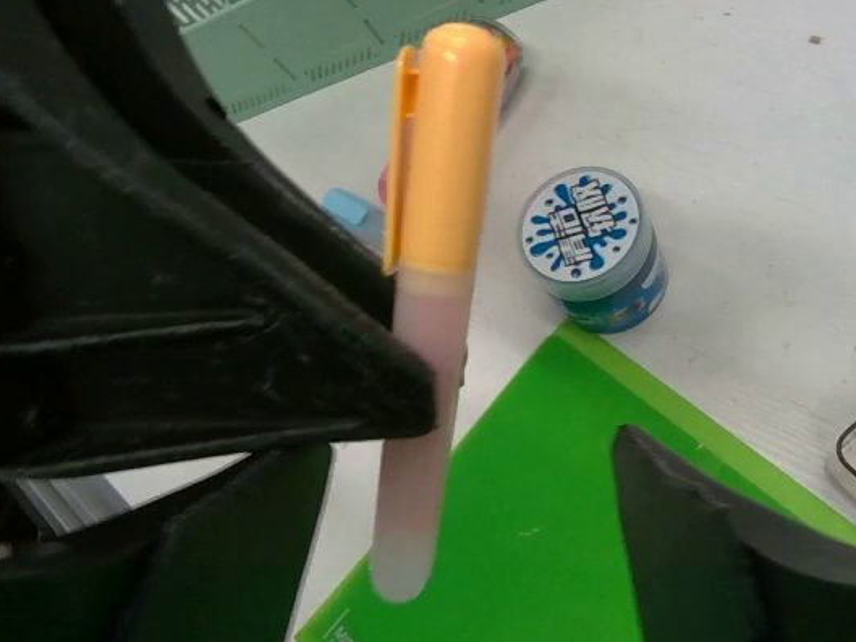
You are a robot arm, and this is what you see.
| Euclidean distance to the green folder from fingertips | 21.3 centimetres |
